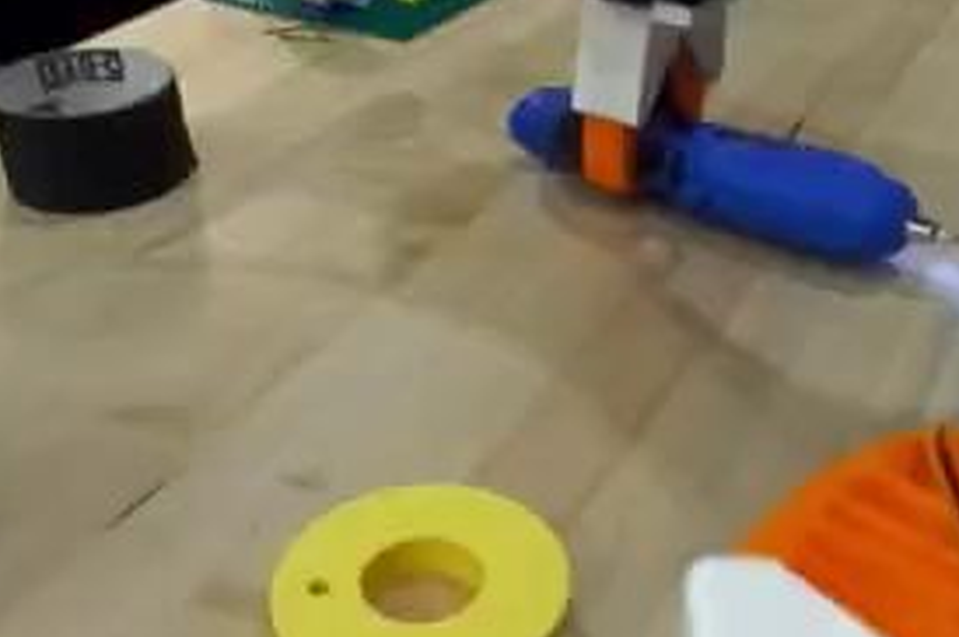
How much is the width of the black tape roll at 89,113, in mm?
It measures about 82 mm.
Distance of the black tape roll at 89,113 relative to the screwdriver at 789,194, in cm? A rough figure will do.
I'd say 32 cm.
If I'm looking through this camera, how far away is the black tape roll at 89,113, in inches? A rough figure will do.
Looks like 23 in.
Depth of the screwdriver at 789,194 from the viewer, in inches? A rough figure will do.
It's roughly 22 in from the lens.
